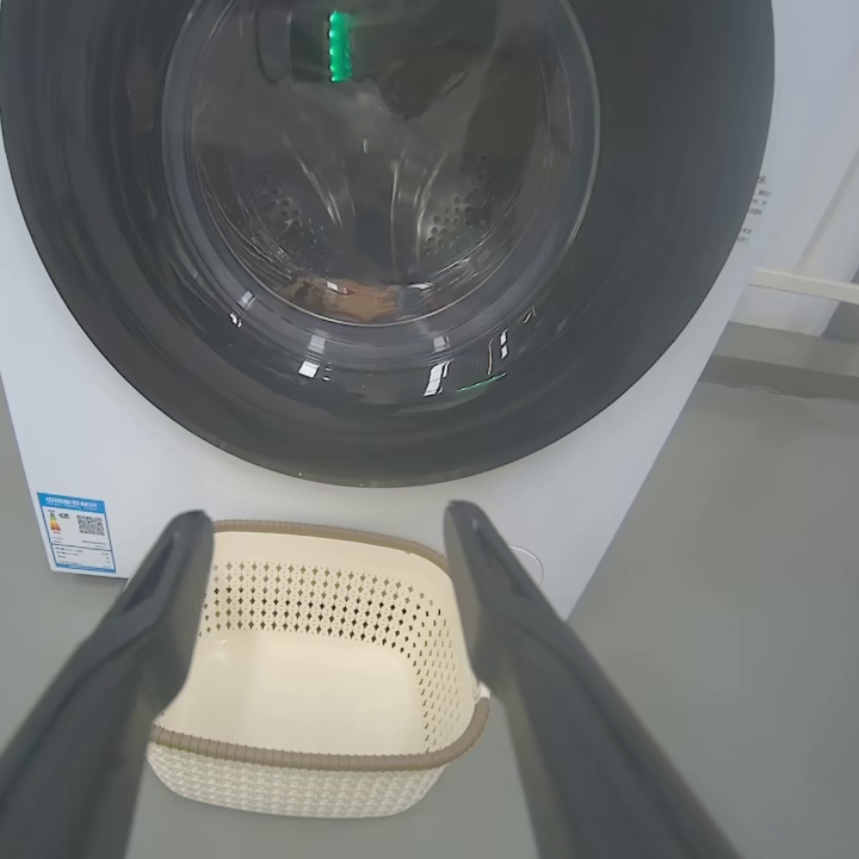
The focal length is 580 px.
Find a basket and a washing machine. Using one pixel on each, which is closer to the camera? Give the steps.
Basket: at (315, 725), depth ≈ 52.5 cm
Washing machine: at (369, 224), depth ≈ 43.3 cm
Compare the depths: 43.3 < 52.5
Answer: washing machine
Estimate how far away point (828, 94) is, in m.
0.36
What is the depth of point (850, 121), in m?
1.09
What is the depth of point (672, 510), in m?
0.87
